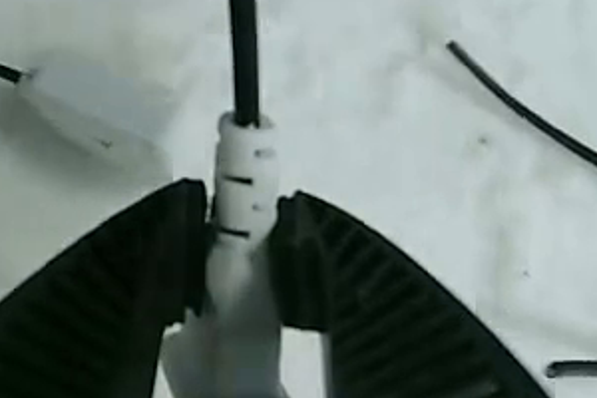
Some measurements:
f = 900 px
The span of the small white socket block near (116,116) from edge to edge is 0.025 m.
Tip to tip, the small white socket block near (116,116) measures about 0.044 m.
